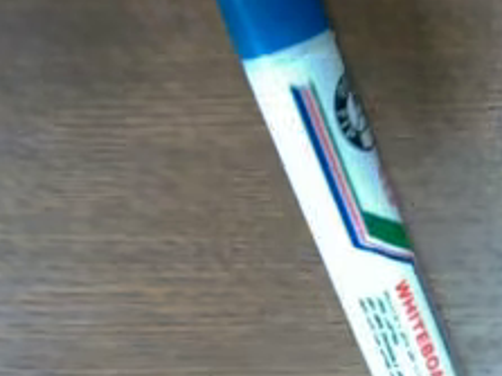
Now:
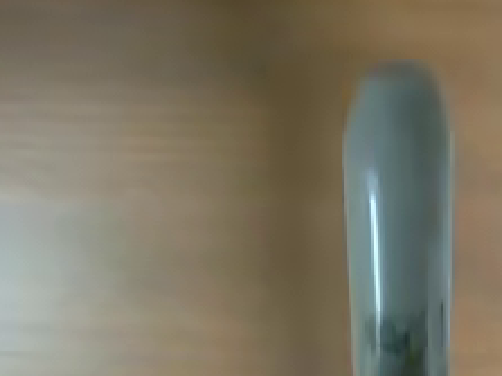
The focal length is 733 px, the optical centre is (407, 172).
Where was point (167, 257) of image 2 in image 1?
out of view
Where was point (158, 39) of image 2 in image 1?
out of view
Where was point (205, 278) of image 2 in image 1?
out of view
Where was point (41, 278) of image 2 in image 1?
out of view
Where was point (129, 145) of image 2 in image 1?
out of view
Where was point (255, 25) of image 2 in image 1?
out of view
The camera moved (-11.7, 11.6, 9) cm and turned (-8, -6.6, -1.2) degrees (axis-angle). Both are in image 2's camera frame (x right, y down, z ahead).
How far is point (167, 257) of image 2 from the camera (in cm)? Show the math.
In image 1: out of view, so can't triangulate
Depth by eye ≈ 15.0 cm
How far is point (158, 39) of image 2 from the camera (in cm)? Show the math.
In image 1: out of view, so can't triangulate
Depth by eye ≈ 12.7 cm
